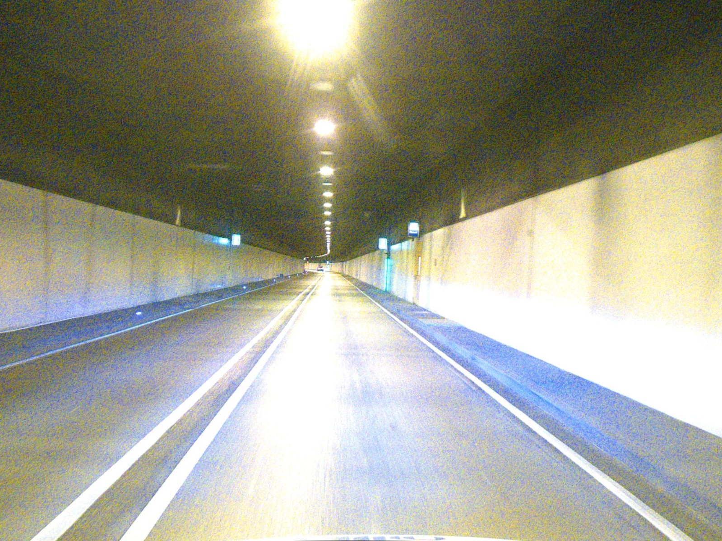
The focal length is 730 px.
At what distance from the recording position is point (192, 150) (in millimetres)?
22581

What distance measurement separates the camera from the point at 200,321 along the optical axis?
1979 centimetres

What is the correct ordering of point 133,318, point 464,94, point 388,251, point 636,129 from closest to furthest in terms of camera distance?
point 636,129, point 464,94, point 133,318, point 388,251

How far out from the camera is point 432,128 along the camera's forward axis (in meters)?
18.5

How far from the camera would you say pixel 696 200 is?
283 inches

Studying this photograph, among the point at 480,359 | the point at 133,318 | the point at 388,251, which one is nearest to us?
the point at 480,359

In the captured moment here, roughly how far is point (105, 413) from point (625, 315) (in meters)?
6.01

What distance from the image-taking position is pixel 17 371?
10315 millimetres

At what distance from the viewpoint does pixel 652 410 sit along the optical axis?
7446 millimetres

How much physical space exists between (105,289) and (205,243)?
15.3 m

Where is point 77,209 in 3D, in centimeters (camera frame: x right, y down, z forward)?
(-670, -138, 1713)

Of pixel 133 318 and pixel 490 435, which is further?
pixel 133 318

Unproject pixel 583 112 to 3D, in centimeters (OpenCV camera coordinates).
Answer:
(318, -216, 1047)

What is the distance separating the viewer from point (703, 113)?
710cm

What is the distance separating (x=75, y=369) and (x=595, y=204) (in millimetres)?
7716

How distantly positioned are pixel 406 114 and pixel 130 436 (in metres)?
11.8

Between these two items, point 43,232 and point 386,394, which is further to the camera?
point 43,232

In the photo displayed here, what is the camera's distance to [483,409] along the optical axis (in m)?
8.02

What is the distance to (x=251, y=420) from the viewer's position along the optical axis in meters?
7.31

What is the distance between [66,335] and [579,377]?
9.86 meters

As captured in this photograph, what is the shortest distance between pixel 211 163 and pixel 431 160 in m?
7.67

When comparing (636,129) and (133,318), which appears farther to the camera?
(133,318)

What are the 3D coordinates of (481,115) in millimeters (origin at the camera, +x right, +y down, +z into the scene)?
(2769, -3396, 16742)
